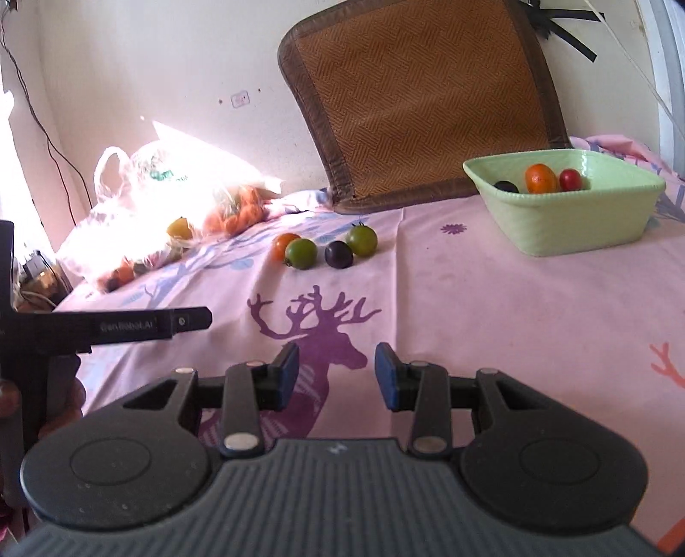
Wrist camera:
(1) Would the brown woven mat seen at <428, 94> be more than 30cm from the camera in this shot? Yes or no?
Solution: yes
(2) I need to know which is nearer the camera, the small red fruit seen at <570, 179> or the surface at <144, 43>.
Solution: I'd say the small red fruit seen at <570, 179>.
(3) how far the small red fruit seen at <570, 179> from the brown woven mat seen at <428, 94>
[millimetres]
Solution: Straight line: 233mm.
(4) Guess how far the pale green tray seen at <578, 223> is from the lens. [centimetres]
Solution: Maybe 17.7cm.
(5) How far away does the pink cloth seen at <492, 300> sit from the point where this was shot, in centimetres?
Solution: It's roughly 18.7cm from the lens.
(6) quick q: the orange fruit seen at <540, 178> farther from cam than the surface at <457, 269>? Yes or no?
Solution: yes
